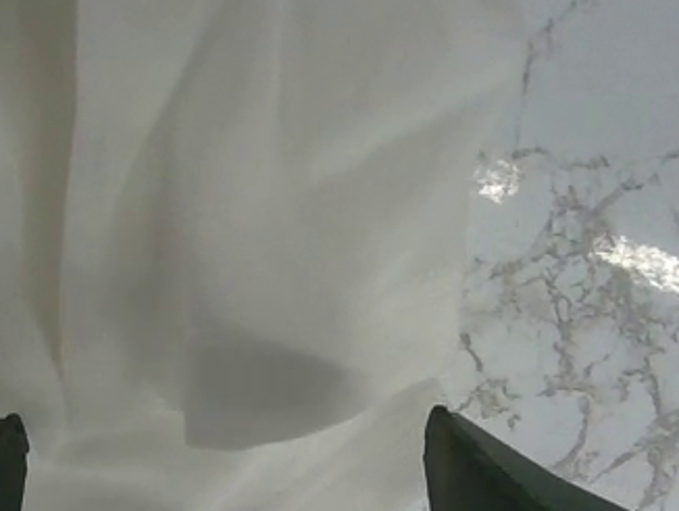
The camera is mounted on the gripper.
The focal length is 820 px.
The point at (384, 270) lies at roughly 18 cm from the camera.
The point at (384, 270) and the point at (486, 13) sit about 5 cm from each other.
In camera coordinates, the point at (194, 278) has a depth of 16 cm.
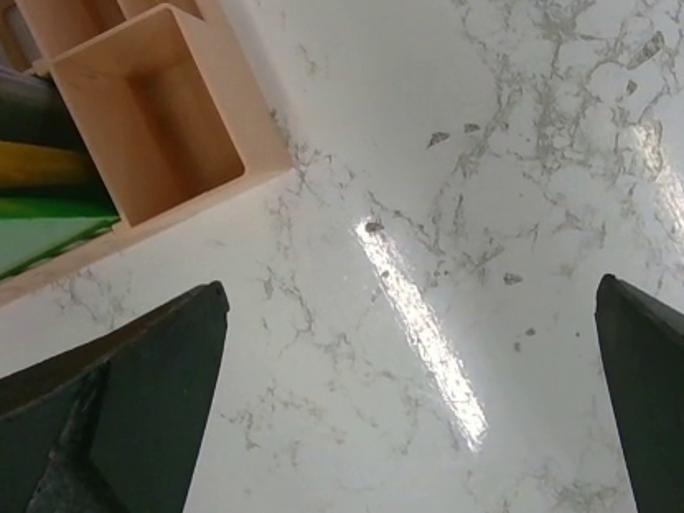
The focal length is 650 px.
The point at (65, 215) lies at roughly 25 cm from the camera.
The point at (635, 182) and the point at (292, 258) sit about 20 cm from each other.
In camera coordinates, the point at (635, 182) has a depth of 35 cm.
